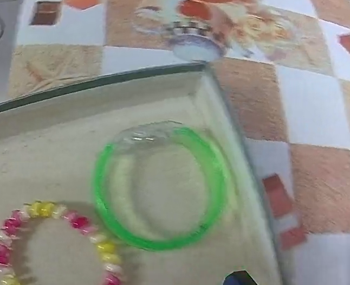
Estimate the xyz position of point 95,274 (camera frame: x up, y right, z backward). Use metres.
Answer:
(-0.074, -0.042, -0.174)

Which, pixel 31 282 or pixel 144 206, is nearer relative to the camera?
pixel 31 282

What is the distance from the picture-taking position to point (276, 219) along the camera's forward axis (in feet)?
0.71

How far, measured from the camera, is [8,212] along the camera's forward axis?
0.576 feet

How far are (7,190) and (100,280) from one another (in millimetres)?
77

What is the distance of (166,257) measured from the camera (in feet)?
0.62

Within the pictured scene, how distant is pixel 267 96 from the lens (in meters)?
0.25

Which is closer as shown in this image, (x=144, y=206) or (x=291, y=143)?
(x=144, y=206)

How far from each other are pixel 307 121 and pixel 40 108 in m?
0.19

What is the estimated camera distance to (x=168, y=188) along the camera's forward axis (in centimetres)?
20.3

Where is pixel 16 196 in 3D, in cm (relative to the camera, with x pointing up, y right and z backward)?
(-3.1, -9.3, -18.0)

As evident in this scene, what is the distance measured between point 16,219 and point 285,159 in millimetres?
184

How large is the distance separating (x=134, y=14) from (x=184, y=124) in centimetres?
9.9

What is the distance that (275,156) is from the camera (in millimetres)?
232

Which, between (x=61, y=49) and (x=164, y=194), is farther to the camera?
(x=61, y=49)

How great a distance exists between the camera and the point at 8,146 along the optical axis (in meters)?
0.19

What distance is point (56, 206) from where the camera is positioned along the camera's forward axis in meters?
0.17
